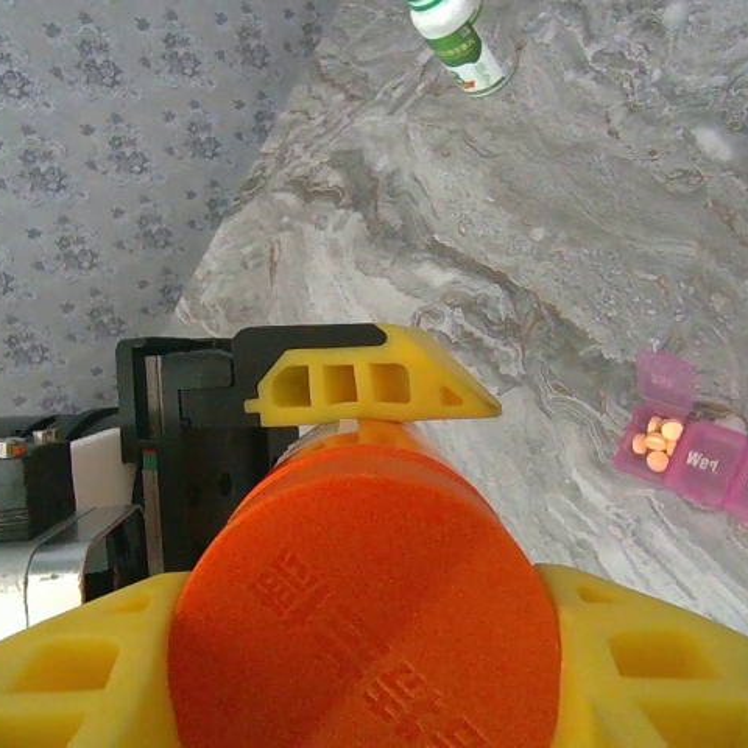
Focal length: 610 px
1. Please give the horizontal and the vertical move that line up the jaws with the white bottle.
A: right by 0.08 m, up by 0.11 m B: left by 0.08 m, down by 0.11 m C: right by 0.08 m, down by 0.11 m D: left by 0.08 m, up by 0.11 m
A
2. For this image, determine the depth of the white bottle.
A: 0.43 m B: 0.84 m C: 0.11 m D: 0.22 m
A
